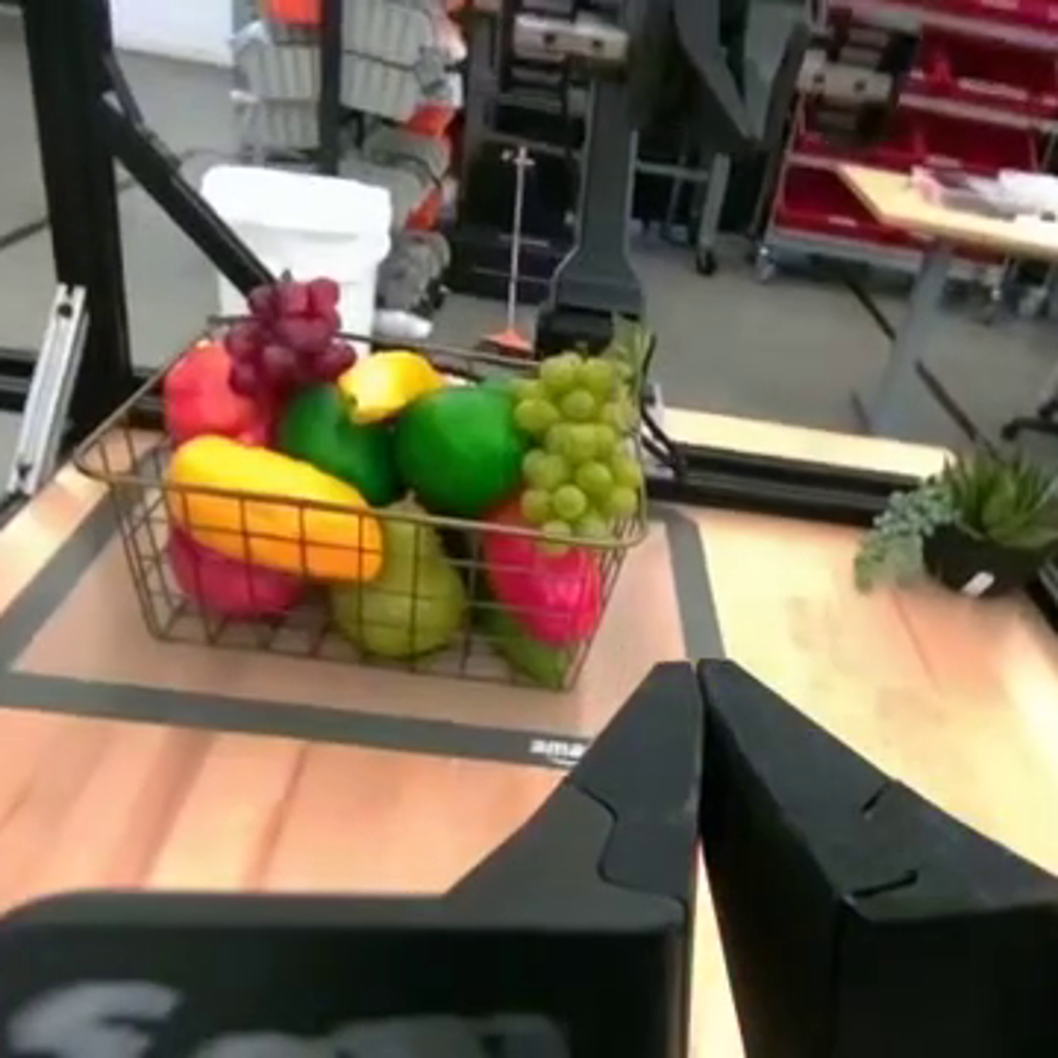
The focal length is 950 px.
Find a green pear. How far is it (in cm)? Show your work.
Position in the image: (401, 612)
Edges: (366, 651), (440, 545)
Span in pixels = sqrt((440 - 366)^2 + (651 - 545)^2) = 129 px
Actual span: about 7.3 cm
Distance from the camera = focal length * actual span / span in pixels = 950 * 7.3 / 129 = 53.8 cm
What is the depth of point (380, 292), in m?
2.77
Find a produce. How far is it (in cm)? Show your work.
Position in the image: (257, 527)
Edges: (165, 481), (380, 540)
Span in pixels = sqrt((380 - 165)^2 + (540 - 481)^2) = 223 px
Actual span: about 10.5 cm
Distance from the camera = focal length * actual span / span in pixels = 950 * 10.5 / 223 = 44.7 cm
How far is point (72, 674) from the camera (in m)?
0.50
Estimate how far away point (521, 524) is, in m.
0.51
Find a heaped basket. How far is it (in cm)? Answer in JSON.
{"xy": [198, 559], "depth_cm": 50.3}
